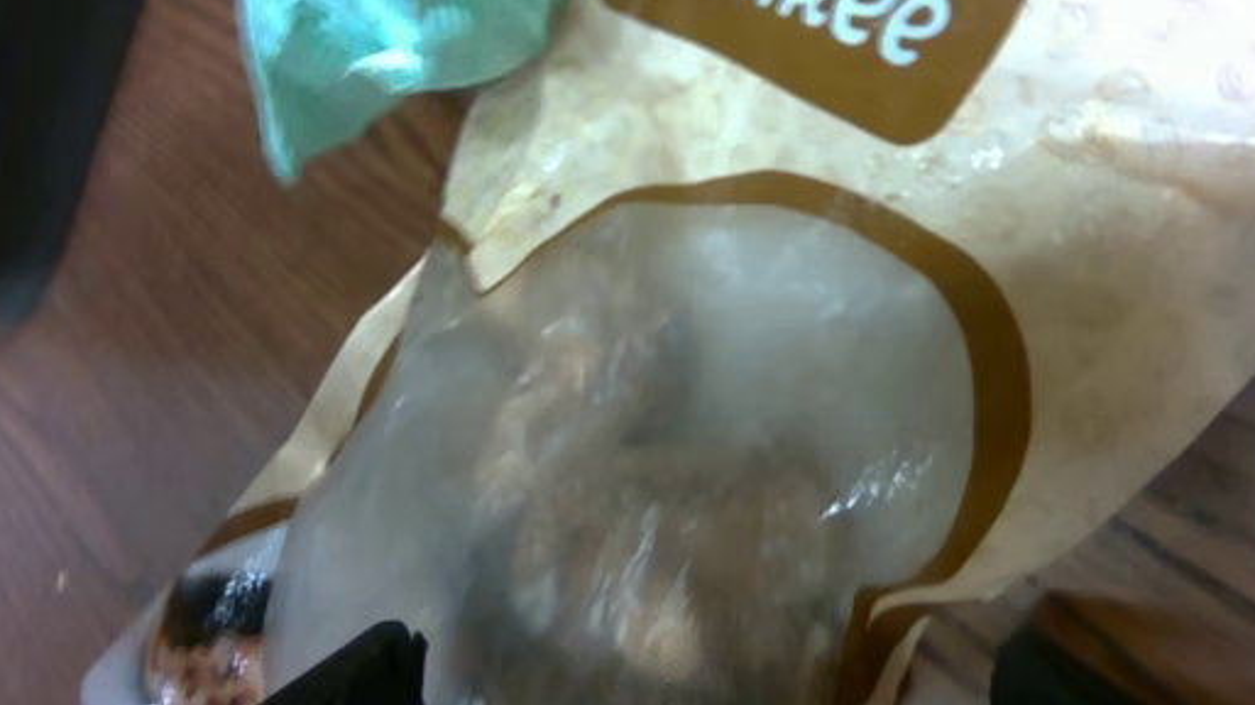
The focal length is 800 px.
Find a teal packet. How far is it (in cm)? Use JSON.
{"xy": [380, 23], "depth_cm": 11.0}
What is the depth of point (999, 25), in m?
0.089
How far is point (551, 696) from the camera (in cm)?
10.0
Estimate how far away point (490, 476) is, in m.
0.116
